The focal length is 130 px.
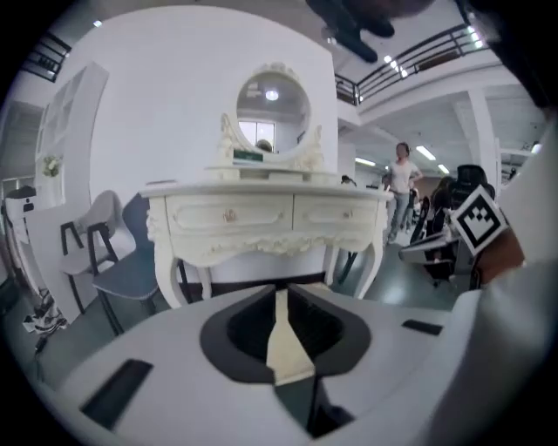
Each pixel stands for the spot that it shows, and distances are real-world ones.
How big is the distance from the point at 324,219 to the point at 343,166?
2.627 meters

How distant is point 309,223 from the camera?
360 mm

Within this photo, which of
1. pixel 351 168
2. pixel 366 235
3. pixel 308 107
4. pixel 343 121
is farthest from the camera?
pixel 351 168

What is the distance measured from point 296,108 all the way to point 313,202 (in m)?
0.628

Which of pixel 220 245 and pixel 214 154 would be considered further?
pixel 214 154

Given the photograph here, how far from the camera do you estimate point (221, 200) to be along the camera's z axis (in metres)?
0.288

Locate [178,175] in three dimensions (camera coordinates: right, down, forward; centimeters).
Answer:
(-46.0, -21.8, 49.9)

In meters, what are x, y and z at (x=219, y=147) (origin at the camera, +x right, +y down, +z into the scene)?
(-0.267, -0.341, 0.517)

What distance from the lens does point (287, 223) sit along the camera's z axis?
347 millimetres

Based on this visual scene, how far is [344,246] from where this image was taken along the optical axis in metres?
0.404

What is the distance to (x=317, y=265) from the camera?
85.1 centimetres

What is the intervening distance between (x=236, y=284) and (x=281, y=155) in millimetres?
756

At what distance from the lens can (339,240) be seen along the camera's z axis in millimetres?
393

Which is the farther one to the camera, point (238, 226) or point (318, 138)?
point (318, 138)

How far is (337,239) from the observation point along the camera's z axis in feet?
1.280

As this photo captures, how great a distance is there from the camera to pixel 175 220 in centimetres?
27.3

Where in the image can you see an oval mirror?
(272, 108)

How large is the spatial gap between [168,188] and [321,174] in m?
0.584

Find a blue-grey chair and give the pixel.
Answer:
(131, 270)
